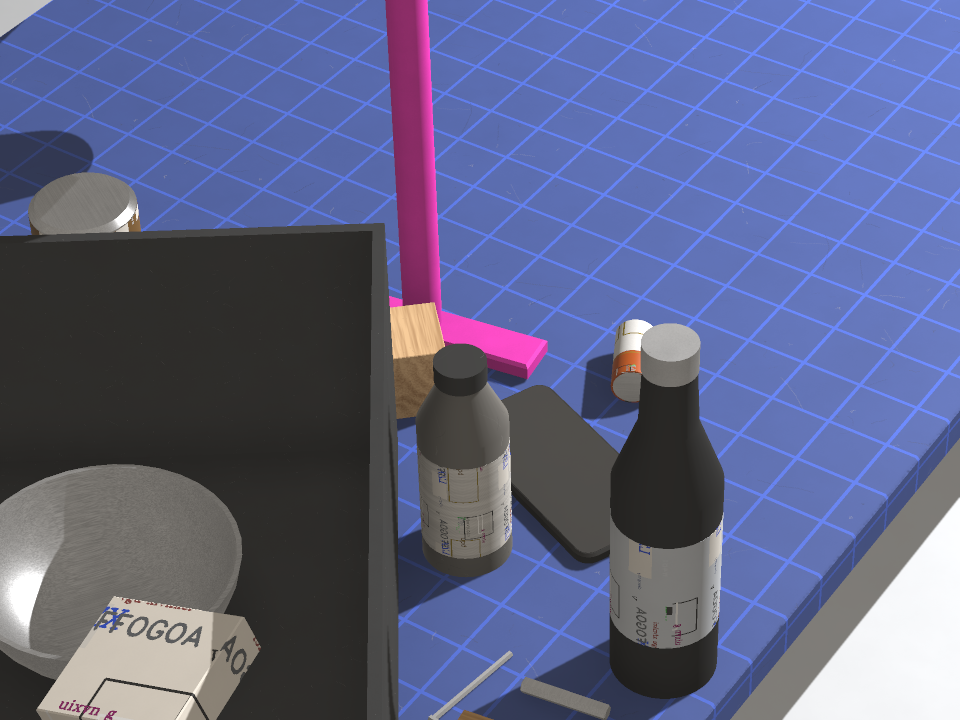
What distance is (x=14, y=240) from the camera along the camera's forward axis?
1580mm

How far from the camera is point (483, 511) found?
1.57m

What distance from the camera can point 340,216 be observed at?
1.87 metres

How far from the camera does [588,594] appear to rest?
1592 millimetres

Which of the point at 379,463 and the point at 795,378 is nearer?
the point at 379,463

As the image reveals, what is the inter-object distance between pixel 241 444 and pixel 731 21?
567 mm

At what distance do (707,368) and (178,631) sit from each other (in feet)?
1.45

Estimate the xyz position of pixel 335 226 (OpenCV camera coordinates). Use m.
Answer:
(-0.082, -0.076, 1.582)

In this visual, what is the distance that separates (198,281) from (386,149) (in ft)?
1.17

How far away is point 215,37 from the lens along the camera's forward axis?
2.04m

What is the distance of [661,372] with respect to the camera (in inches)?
54.99

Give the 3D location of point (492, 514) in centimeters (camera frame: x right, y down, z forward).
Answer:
(0.7, 8.8, 158.0)

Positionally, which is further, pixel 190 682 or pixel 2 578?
pixel 2 578

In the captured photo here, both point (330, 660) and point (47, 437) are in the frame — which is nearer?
point (330, 660)

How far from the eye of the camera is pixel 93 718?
141.4 cm

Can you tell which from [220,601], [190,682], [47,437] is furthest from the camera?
[47,437]

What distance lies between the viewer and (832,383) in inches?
67.95

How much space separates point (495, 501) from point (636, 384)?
170 mm

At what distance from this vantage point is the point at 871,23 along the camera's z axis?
6.654 feet

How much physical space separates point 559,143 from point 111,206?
37.4 centimetres

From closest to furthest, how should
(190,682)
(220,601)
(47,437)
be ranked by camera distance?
(190,682), (220,601), (47,437)

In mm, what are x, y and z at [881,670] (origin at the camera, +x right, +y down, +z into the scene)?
(350, 271, 2428)

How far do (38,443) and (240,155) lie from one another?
329mm
